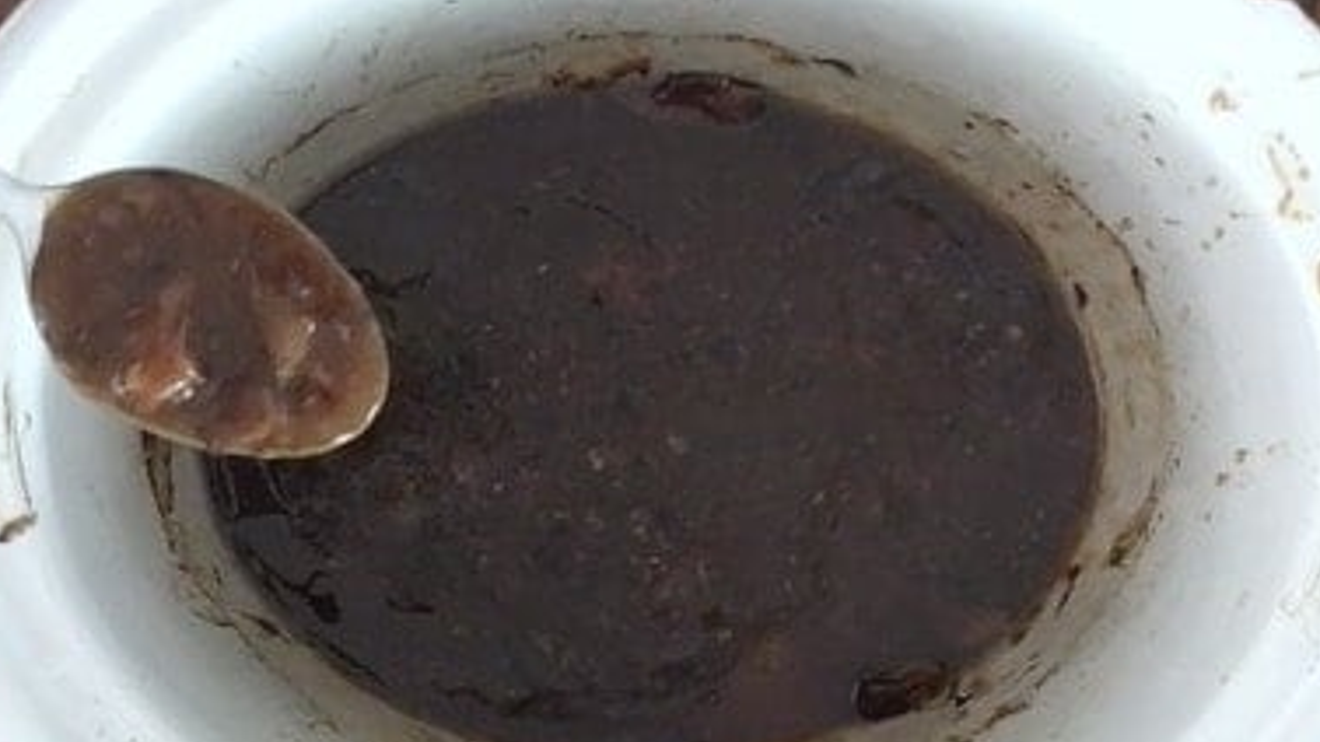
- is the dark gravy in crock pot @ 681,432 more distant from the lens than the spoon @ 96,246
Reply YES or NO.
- YES
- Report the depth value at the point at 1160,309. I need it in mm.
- 680 mm
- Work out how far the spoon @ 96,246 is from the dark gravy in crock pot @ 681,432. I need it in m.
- 0.145 m
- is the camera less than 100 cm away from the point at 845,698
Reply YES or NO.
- YES
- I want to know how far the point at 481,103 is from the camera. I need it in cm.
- 71.7 cm
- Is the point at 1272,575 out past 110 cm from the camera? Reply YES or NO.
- NO
